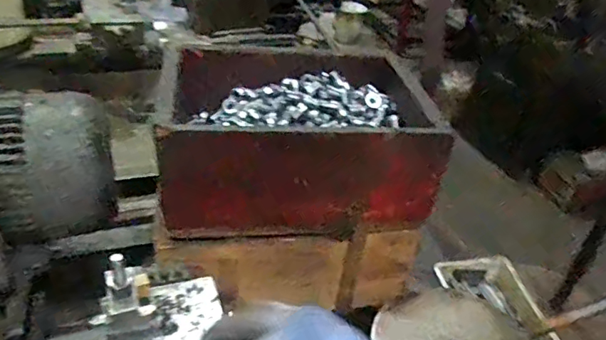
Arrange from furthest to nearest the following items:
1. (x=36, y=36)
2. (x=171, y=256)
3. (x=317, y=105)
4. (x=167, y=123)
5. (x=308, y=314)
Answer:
(x=36, y=36) → (x=317, y=105) → (x=171, y=256) → (x=167, y=123) → (x=308, y=314)

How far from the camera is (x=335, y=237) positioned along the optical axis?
68.2 centimetres

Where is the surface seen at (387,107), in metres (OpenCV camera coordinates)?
(0.124, -0.092, 0.757)

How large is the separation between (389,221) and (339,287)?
0.418 feet

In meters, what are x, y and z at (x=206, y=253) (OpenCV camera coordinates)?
(-0.123, 0.106, 0.657)

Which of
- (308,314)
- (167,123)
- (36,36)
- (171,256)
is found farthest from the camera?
(36,36)

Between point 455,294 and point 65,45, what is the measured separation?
1041 mm

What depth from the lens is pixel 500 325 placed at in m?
0.61

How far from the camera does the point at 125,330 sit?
1.630 ft

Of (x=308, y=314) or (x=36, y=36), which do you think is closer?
(x=308, y=314)

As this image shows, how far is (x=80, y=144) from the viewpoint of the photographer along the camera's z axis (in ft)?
2.10

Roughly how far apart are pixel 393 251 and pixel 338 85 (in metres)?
0.25

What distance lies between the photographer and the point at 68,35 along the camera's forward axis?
4.080ft

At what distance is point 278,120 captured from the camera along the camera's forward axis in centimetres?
71.3

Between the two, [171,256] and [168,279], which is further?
[171,256]

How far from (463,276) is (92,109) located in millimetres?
613

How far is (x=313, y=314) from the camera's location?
331mm

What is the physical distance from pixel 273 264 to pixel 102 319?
252 mm

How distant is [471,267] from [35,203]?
2.137ft

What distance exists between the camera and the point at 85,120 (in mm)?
673

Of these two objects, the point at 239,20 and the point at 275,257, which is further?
the point at 239,20

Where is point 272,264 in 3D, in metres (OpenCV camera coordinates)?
(-0.041, 0.126, 0.686)

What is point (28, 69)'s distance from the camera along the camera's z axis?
4.118 feet
